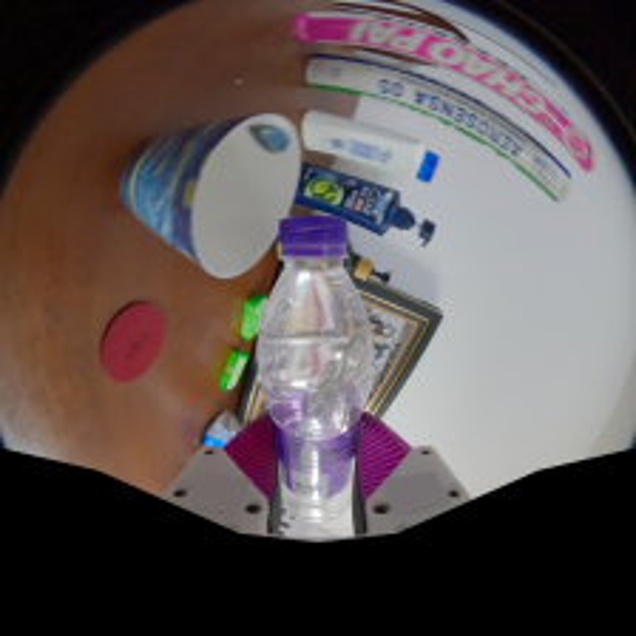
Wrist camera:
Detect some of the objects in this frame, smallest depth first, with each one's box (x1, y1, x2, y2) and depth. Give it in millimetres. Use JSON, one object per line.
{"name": "blue patterned paper cup", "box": [119, 116, 301, 278], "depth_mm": 132}
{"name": "red round coaster", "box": [102, 304, 165, 383], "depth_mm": 191}
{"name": "white tube", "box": [301, 111, 437, 182], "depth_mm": 277}
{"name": "dark blue pump bottle", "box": [295, 165, 434, 241], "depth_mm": 331}
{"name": "green wrapped candy", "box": [241, 295, 267, 341], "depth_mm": 415}
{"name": "green wrapped candy", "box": [219, 349, 250, 392], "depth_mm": 437}
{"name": "framed picture", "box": [238, 278, 443, 426], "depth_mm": 502}

